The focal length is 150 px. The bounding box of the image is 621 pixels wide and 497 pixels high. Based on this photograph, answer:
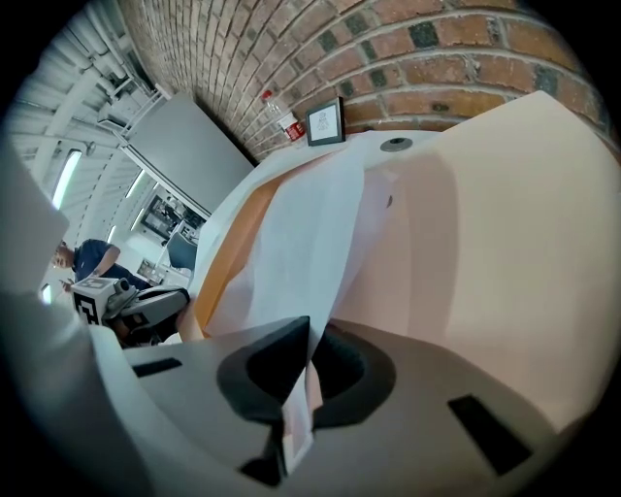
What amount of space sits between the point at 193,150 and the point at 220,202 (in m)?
0.408

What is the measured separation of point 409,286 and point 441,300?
0.029 m

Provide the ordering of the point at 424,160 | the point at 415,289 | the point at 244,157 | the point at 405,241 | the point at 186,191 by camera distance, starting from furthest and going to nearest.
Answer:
the point at 244,157 > the point at 186,191 > the point at 424,160 > the point at 405,241 > the point at 415,289

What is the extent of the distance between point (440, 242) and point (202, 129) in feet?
4.155

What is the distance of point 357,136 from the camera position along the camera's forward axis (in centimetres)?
30.9

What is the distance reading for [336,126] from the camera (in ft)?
1.008

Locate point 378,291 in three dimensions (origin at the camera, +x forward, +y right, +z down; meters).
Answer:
(0.123, 0.063, 0.042)

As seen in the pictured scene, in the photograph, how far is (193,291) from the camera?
186 millimetres

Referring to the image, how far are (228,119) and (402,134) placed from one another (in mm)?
1054

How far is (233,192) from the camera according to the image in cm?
68.7

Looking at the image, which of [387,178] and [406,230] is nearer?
[406,230]

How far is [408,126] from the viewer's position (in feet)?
0.730

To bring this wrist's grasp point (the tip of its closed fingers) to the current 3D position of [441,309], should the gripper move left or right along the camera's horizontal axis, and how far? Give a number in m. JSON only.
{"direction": "right", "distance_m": 0.110}

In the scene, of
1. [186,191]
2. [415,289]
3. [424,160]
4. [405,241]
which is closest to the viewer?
[415,289]

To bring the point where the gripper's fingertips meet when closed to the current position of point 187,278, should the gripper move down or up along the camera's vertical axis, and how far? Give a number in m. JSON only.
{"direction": "down", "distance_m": 0.426}

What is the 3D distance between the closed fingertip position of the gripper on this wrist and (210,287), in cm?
16.1

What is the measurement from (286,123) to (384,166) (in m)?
0.392

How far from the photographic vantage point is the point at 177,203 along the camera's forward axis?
2.994 m

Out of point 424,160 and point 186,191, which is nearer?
point 424,160

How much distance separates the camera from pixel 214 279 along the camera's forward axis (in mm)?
194

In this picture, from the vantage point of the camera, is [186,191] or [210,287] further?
[186,191]

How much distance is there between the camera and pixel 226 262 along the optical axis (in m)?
0.210

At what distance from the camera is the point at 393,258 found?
13.1cm

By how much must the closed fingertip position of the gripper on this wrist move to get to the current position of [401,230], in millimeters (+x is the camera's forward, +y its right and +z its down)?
(33, 103, -69)

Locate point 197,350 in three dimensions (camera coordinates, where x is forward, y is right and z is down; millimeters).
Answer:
(45, -48, 45)

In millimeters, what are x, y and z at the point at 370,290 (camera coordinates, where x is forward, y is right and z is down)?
(128, 56, 42)

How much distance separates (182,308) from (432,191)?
0.379 meters
